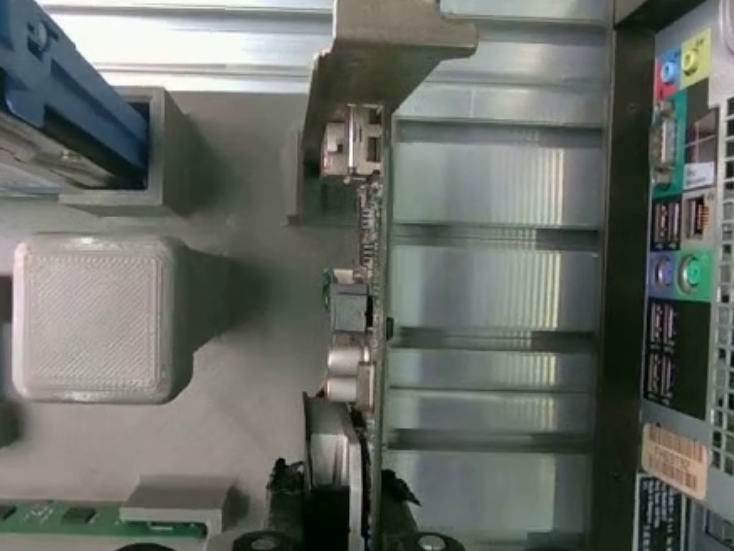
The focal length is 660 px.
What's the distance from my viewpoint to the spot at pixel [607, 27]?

About 253 mm

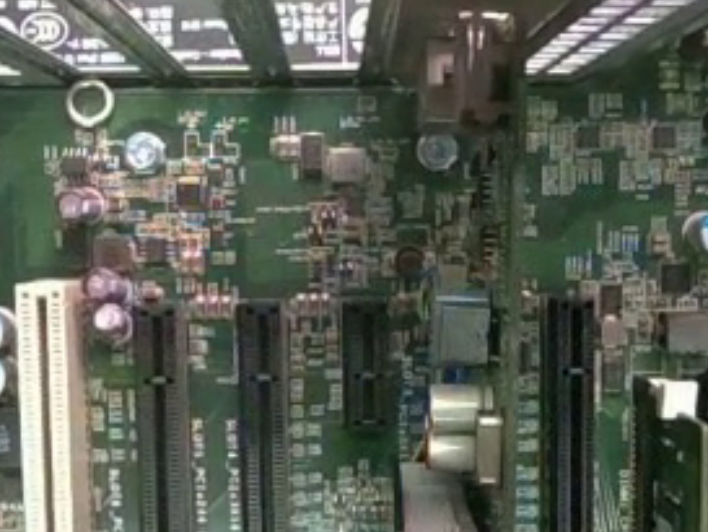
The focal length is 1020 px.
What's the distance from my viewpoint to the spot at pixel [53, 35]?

About 167 mm

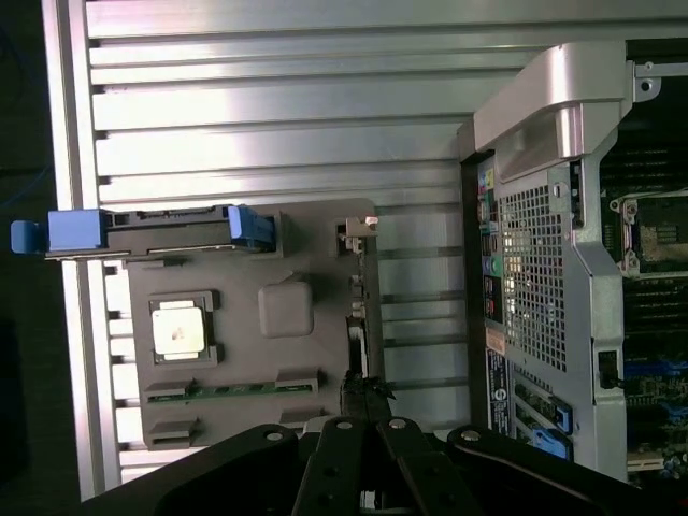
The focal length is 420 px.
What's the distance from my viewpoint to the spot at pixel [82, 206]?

About 372 mm

